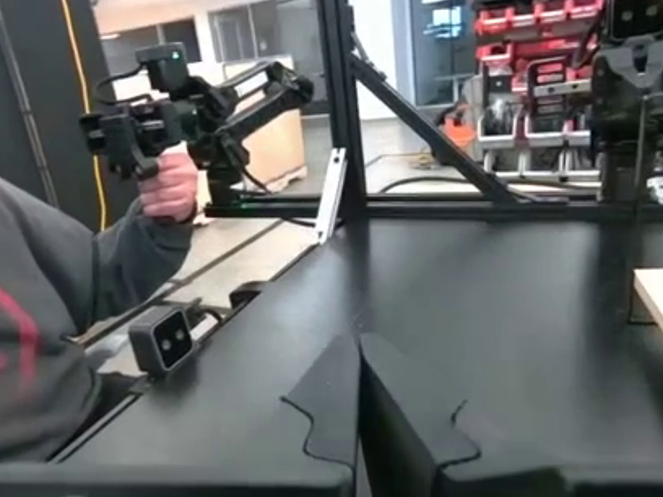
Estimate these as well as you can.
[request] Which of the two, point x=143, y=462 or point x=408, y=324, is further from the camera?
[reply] point x=408, y=324
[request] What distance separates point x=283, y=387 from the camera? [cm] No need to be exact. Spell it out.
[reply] forty-one centimetres
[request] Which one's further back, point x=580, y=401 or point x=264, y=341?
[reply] point x=264, y=341
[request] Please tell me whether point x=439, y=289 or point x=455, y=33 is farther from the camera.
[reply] point x=455, y=33
